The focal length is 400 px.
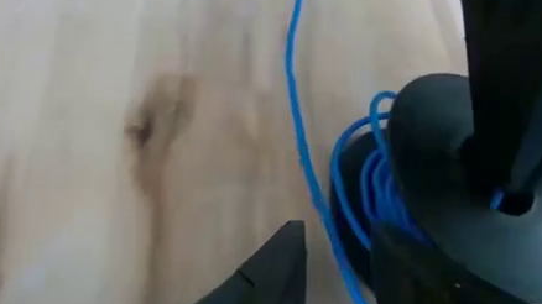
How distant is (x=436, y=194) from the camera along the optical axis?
0.305 ft

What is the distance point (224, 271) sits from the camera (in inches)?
3.85

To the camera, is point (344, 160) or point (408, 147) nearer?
point (408, 147)

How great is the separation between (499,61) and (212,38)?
8.7 cm

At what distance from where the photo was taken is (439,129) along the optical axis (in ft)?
0.337

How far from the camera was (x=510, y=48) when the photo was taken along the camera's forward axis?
0.274 ft

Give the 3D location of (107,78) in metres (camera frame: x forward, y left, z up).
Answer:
(0.115, 0.045, 0.020)

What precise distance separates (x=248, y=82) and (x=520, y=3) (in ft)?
0.257

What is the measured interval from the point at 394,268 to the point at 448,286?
1.6 cm

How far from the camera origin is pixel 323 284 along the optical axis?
0.342 feet

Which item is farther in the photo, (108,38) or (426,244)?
(108,38)

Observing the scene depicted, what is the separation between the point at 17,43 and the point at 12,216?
4.9 centimetres

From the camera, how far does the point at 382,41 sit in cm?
16.9

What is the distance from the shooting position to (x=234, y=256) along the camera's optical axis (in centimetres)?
10.1

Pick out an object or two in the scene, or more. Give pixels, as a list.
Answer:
- thin blue wire (301, 137)

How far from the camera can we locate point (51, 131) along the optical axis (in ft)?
0.334

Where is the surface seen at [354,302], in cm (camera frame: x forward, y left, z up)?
(10.5, -2.3, -4.0)
